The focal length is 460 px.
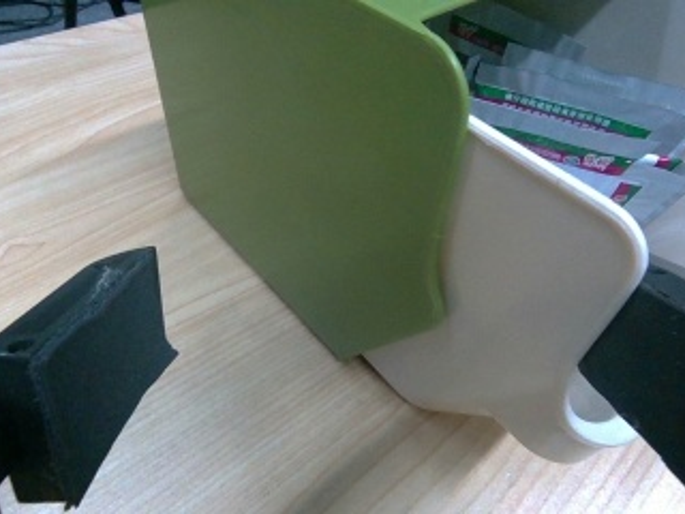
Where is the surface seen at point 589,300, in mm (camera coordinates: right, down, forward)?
(43, 8, 81)

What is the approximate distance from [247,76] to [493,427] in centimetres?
14.7

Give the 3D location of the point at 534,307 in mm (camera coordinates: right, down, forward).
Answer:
(37, 10, 91)

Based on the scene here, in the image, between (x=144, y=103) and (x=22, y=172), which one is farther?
(x=144, y=103)

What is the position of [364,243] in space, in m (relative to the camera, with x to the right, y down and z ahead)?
(0.006, -0.004, 0.130)

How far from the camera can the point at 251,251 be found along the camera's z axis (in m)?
0.20

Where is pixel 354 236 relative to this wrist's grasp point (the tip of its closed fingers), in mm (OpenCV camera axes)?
(-3, -12, 20)

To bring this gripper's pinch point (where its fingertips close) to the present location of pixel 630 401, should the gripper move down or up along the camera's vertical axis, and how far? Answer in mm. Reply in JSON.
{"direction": "down", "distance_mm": 17}

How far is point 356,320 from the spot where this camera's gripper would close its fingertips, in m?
0.04

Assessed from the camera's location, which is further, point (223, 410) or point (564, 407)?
point (223, 410)

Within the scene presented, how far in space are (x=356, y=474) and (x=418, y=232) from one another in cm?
9.7

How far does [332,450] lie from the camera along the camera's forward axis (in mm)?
159

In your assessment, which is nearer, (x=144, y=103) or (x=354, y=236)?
(x=354, y=236)

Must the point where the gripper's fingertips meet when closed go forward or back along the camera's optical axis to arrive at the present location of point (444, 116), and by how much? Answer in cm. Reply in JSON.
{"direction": "back", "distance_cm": 3.2}

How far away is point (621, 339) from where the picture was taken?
7.9 centimetres

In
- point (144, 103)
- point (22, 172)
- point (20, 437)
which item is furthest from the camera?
point (144, 103)

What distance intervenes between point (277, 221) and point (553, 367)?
101 millimetres

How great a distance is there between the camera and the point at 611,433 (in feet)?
0.34

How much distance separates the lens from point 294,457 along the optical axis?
0.16 meters

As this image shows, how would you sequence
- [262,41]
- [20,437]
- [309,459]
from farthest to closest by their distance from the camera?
[309,459] > [262,41] > [20,437]

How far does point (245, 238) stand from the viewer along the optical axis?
19.4 cm

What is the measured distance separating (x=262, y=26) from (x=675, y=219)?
0.525 ft

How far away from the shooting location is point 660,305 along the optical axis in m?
0.07

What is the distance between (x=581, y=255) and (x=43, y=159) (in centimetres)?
25.6

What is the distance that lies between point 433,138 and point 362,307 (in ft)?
0.23

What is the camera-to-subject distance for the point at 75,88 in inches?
10.94

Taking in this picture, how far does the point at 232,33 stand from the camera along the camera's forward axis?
131mm
